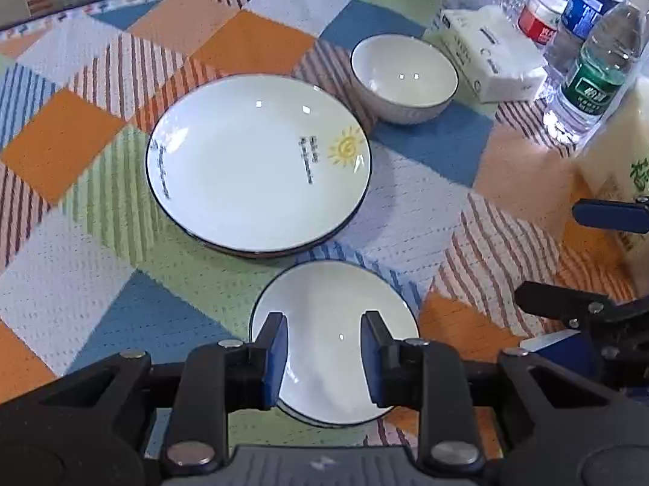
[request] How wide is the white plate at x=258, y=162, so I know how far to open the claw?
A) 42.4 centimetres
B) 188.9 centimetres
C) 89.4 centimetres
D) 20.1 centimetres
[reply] D
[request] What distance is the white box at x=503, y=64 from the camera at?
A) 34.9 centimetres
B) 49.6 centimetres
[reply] B
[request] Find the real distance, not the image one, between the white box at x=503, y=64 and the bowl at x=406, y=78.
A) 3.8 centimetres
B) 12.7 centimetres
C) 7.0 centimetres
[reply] B
